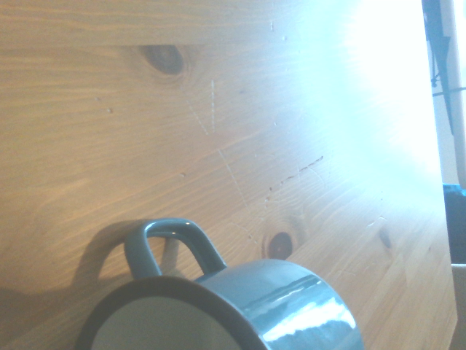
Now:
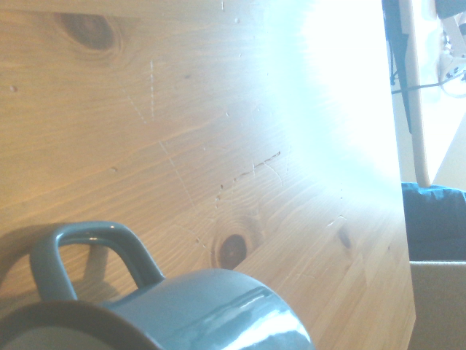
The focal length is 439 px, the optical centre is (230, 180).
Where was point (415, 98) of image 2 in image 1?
[456, 100]
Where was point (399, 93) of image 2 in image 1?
[441, 95]
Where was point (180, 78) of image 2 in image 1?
[235, 93]
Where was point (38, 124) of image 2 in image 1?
[128, 138]
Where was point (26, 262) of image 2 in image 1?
[120, 250]
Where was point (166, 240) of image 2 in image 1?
[224, 236]
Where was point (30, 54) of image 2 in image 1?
[121, 81]
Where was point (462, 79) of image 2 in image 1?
out of view
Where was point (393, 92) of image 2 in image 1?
[434, 94]
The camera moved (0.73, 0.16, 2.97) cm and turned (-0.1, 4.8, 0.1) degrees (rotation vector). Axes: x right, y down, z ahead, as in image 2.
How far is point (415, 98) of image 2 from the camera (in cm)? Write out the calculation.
Match in image 1: (456, 100)
Lens distortion: small
Without the rotation = (456, 100) rotated by (0.1, -4.8, -0.1) degrees = (411, 102)
Disparity in x = 411 - 415 = -4 px, too small to triangulate
Depth by eye ≈ 84.2 cm
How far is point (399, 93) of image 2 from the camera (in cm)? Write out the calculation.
Match in image 1: (441, 95)
Lens distortion: small
Without the rotation = (441, 95) rotated by (0.1, -4.8, -0.1) degrees = (397, 97)
Disparity in y = 97 - 93 = 4 px, too small to triangulate
Depth by eye ≈ 86.2 cm
